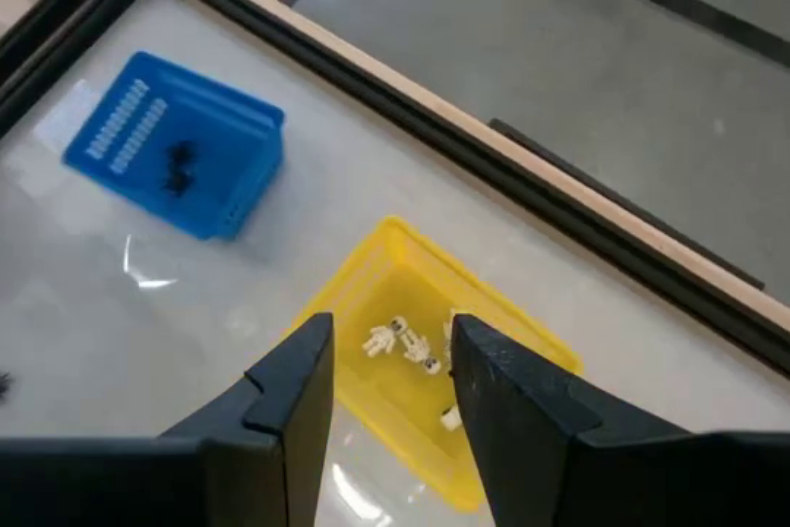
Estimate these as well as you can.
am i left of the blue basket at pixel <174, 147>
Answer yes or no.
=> No
